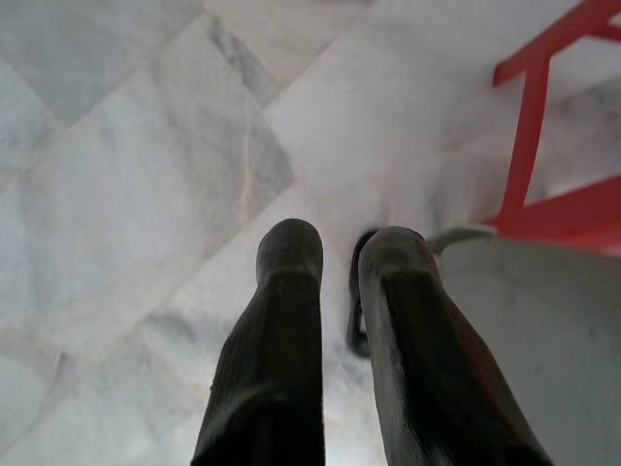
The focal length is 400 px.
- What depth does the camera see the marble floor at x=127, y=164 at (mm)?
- 654 millimetres
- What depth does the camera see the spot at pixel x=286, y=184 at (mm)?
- 639 millimetres
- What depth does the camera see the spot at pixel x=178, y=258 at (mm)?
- 642 millimetres
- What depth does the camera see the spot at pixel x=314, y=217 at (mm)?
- 634 millimetres
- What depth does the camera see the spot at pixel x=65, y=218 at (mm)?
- 656 millimetres
